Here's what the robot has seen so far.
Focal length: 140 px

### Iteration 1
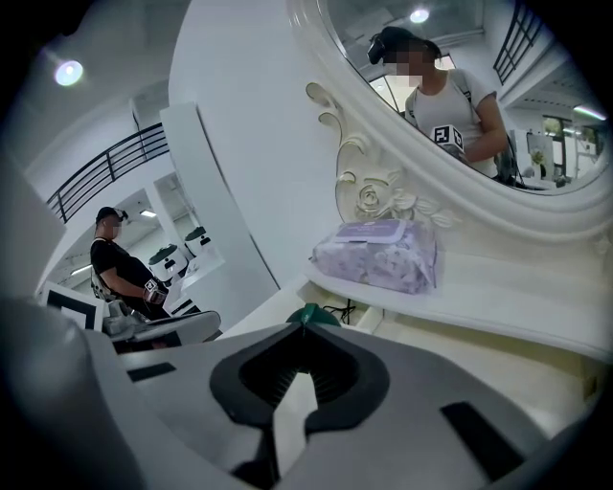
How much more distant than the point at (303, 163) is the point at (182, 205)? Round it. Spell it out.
Two hundred sixty-nine centimetres.


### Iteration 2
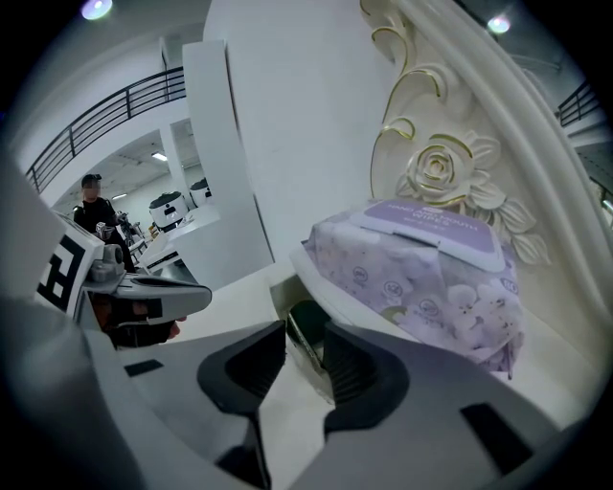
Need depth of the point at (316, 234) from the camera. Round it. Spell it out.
Twelve centimetres.

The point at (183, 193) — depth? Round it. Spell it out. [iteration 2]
One hundred eighty-four centimetres.

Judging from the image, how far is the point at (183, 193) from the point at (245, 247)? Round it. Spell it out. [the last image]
Two hundred one centimetres.

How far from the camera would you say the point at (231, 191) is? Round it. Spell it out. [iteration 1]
Eighty-four centimetres.

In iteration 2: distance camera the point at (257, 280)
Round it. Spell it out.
Twenty-nine centimetres.

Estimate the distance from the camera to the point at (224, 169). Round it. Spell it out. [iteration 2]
Sixty-nine centimetres.

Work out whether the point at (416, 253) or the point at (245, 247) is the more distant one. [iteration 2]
The point at (245, 247).

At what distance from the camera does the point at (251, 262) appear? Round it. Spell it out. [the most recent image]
One hundred four centimetres.

